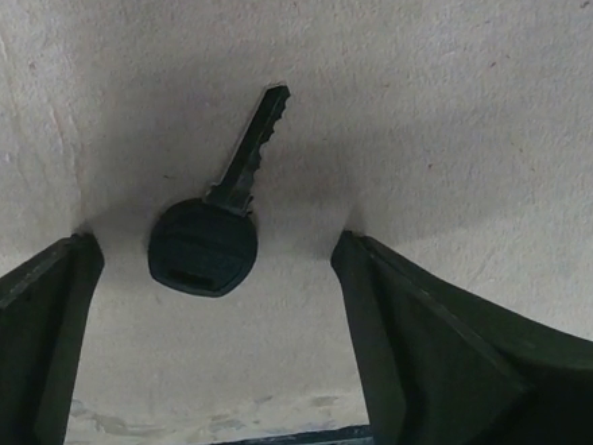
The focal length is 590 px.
the key near (201, 240) camera depth ... 144 mm
side shift to align with the key near (201, 240) ... Left by 4 mm
